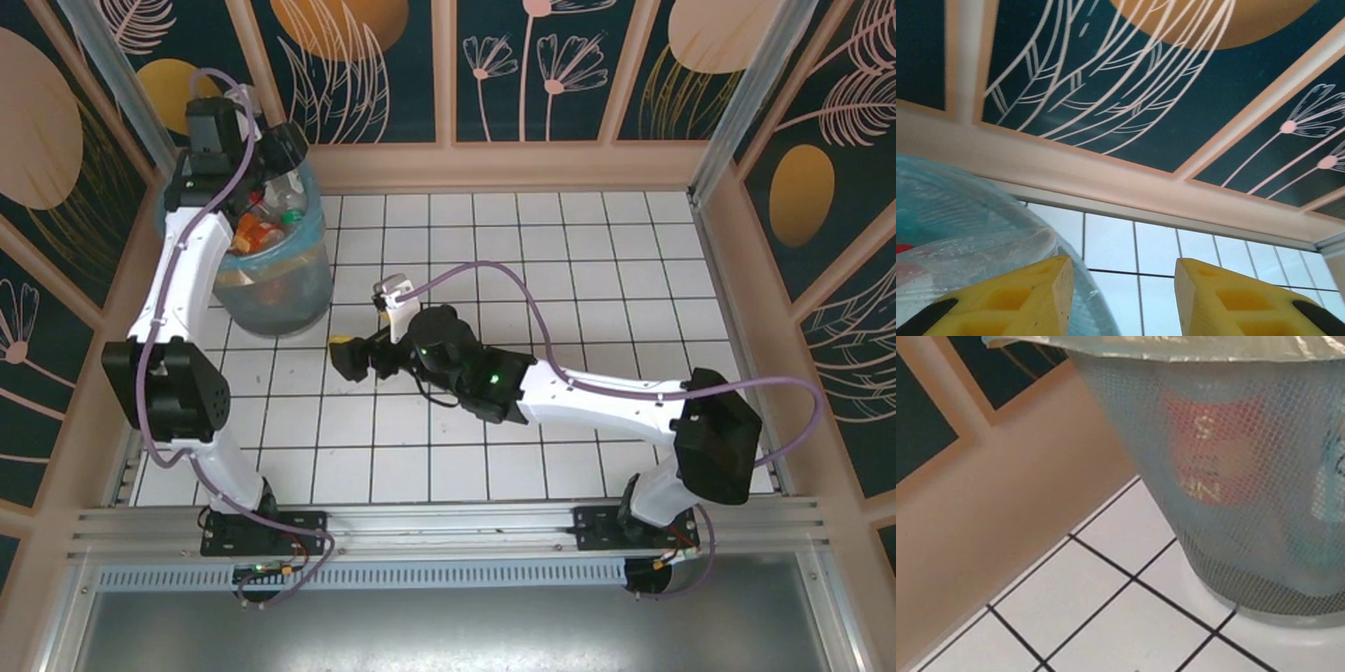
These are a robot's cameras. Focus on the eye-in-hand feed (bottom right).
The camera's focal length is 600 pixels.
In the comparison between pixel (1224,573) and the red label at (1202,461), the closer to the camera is the red label at (1202,461).
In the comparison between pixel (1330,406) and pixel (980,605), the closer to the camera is pixel (1330,406).
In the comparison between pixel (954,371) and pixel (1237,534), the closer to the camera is pixel (1237,534).
